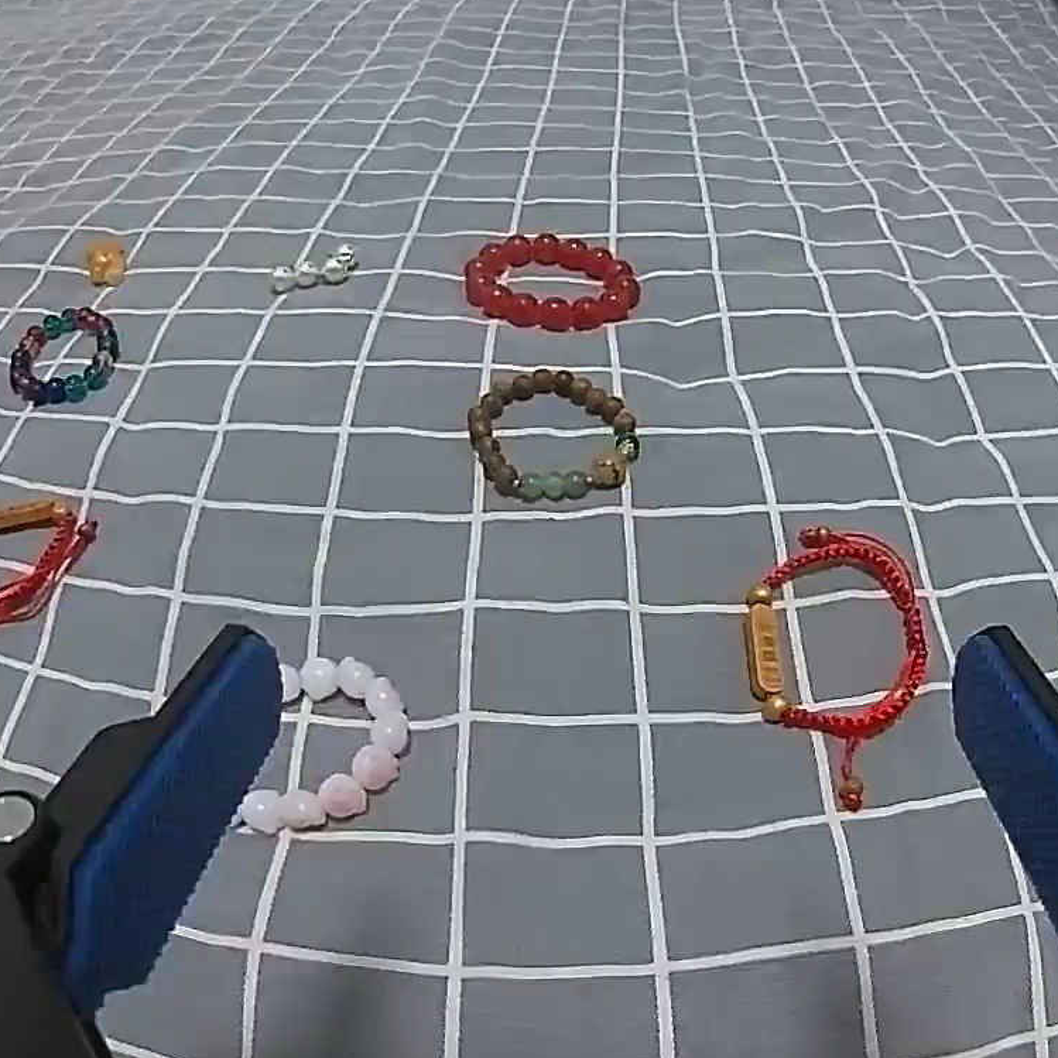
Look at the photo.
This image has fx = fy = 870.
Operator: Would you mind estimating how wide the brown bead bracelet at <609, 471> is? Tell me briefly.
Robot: Roughly 5.9 cm.
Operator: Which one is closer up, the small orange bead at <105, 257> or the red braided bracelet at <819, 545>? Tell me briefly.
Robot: Going with the red braided bracelet.
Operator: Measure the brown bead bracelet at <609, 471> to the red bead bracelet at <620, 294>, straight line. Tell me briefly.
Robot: ~11.3 cm
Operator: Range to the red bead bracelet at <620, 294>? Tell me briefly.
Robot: That's 38.0 cm.
